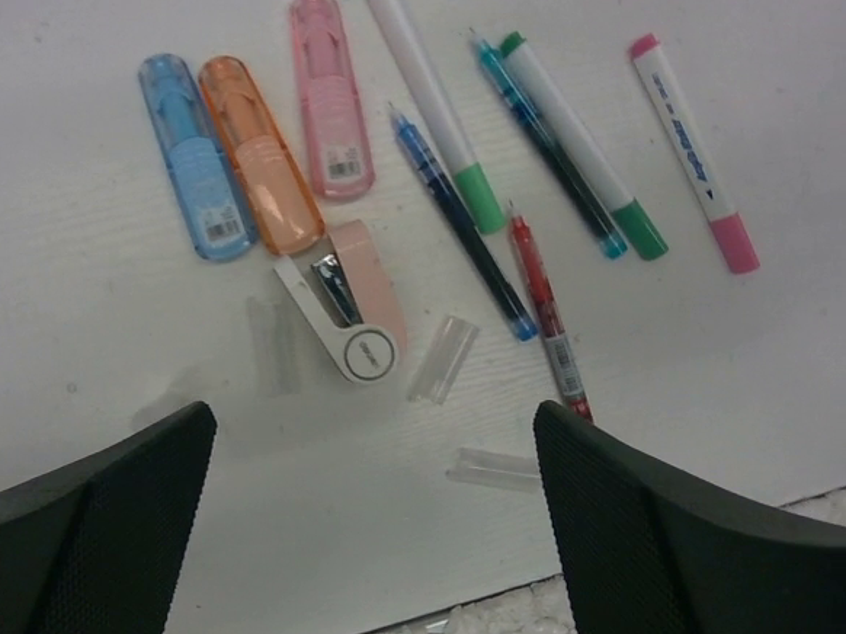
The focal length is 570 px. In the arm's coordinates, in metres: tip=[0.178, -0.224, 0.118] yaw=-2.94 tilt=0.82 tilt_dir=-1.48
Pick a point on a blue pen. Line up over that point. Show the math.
Blue pen: pixel (415, 147)
Spot straight below the gripper: (346, 397)
Offset right in the image: about 0.030 m
Offset up in the image: about 0.110 m
Image right, in the arm's axes = (cos(yaw), sin(yaw)) = (cos(-2.94), sin(-2.94)) = (-0.980, -0.200)
Image up, in the arm's axes = (-sin(yaw), cos(yaw)) = (0.200, -0.980)
Move = offset right * image right + offset up * image up = 0.030 * (-0.980, -0.200) + 0.110 * (0.200, -0.980) = (-0.007, -0.114) m
New position = tip + move = (0.178, -0.224) + (-0.007, -0.114) = (0.171, -0.338) m
Distance to move = sqrt((-0.007)^2 + (-0.114)^2) = 0.114 m
Lined up to begin with (within 0.02 m)? 0.114 >= 0.02, so no
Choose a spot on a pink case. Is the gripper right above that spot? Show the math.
Pink case: pixel (332, 108)
Spot straight below the gripper: (346, 397)
Offset right in the image: about -0.007 m
Offset up in the image: about 0.123 m
Image right, in the arm's axes = (cos(yaw), sin(yaw)) = (cos(-2.94), sin(-2.94)) = (-0.980, -0.200)
Image up, in the arm's axes = (-sin(yaw), cos(yaw)) = (0.200, -0.980)
Move = offset right * image right + offset up * image up = -0.007 * (-0.980, -0.200) + 0.123 * (0.200, -0.980) = (0.031, -0.119) m
New position = tip + move = (0.178, -0.224) + (0.031, -0.119) = (0.209, -0.343) m
Distance to move = sqrt(0.031^2 + (-0.119)^2) = 0.123 m
Lined up (within 0.02 m)? 0.123 >= 0.02, so no
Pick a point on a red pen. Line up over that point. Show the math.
Red pen: pixel (557, 343)
Spot straight below the gripper: (346, 397)
Offset right in the image: about 0.098 m
Offset up in the image: about 0.025 m
Image right, in the arm's axes = (cos(yaw), sin(yaw)) = (cos(-2.94), sin(-2.94)) = (-0.980, -0.200)
Image up, in the arm's axes = (-sin(yaw), cos(yaw)) = (0.200, -0.980)
Move = offset right * image right + offset up * image up = 0.098 * (-0.980, -0.200) + 0.025 * (0.200, -0.980) = (-0.091, -0.044) m
New position = tip + move = (0.178, -0.224) + (-0.091, -0.044) = (0.087, -0.268) m
Distance to move = sqrt((-0.091)^2 + (-0.044)^2) = 0.101 m
Lined up to begin with (within 0.02 m)? 0.101 >= 0.02, so no
